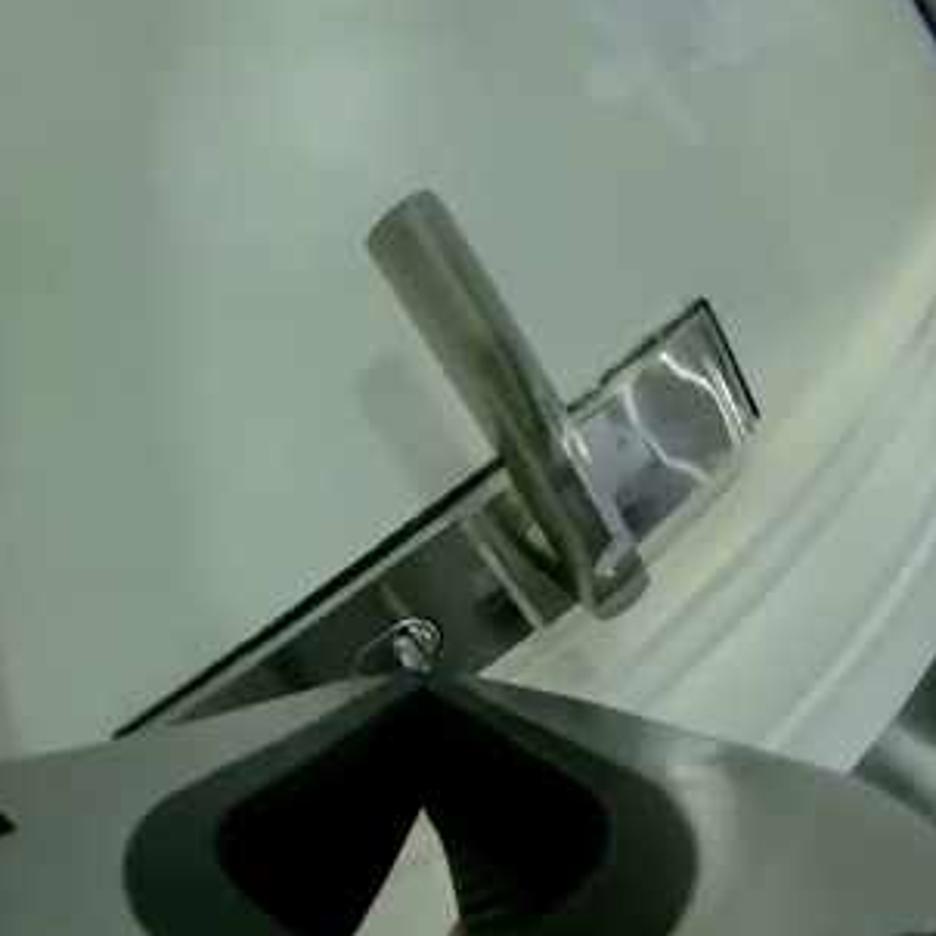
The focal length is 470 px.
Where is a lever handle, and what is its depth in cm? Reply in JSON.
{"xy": [423, 249], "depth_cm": 9.8}
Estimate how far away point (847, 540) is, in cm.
18.5
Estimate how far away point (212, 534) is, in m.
0.167
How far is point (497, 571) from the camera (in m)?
0.177
